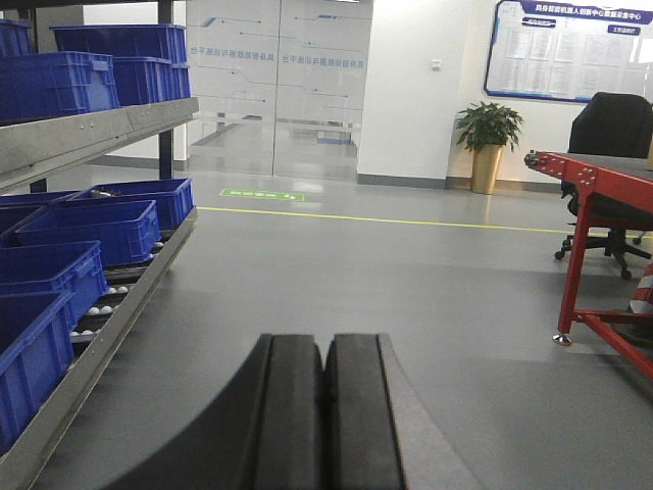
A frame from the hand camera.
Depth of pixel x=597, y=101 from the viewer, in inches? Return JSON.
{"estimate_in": 130.2}
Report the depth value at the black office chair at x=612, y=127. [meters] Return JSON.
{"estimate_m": 3.236}
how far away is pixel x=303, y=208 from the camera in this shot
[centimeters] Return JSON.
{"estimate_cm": 417.0}
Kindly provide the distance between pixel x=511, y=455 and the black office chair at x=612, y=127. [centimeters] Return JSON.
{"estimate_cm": 254.2}
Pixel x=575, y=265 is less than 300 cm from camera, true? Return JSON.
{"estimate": true}
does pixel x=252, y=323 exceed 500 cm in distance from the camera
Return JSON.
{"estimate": false}
